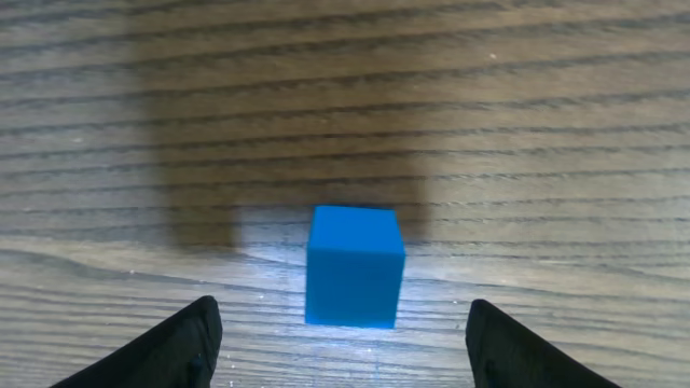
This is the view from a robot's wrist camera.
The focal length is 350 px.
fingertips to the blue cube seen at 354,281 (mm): 11
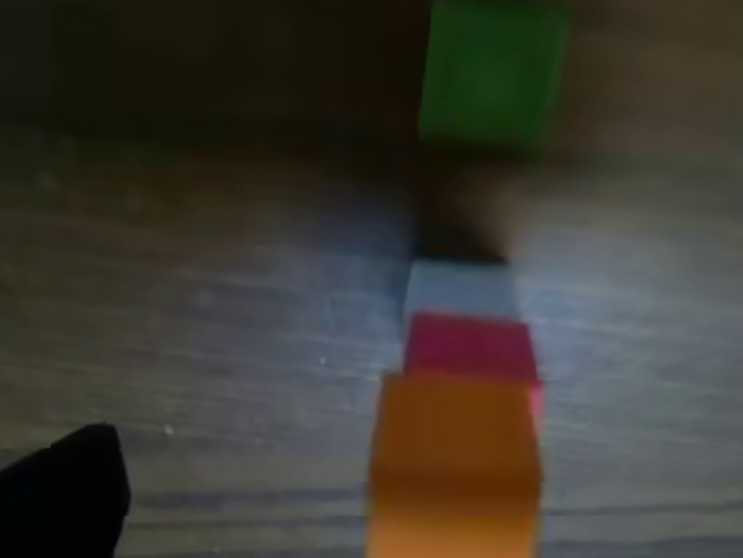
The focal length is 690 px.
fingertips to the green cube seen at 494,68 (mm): 74
